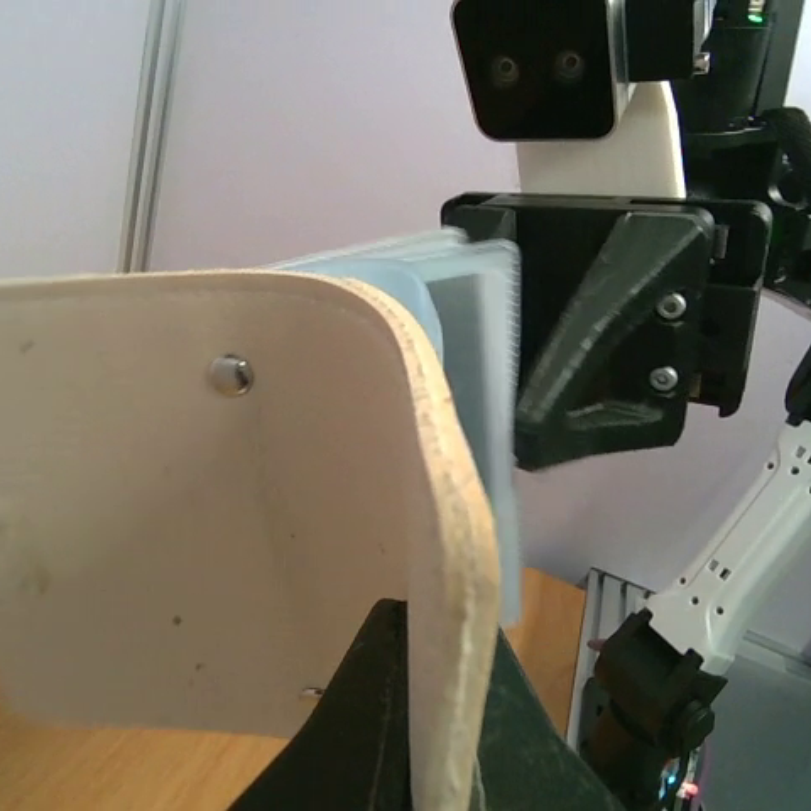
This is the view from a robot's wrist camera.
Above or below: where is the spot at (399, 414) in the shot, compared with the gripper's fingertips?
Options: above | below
above
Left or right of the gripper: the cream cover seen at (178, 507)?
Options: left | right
left
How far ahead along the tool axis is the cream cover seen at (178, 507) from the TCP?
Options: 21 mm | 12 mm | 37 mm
37 mm
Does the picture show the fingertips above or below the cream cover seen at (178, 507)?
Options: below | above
below
